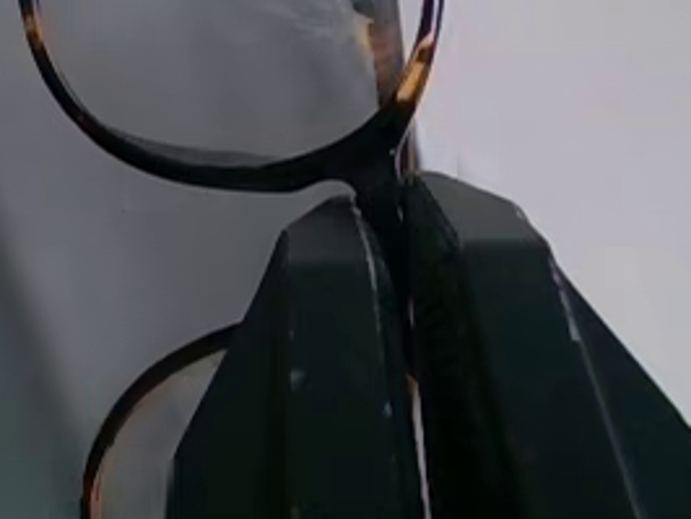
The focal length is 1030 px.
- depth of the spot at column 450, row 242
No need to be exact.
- approx. 8 centimeters
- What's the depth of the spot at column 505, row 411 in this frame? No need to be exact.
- approx. 7 centimeters
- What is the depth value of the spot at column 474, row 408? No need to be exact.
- approx. 7 centimeters
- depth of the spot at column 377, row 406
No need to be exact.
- approx. 7 centimeters
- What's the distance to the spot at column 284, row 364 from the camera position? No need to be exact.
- approx. 7 centimeters
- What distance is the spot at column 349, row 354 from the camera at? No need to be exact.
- approx. 7 centimeters
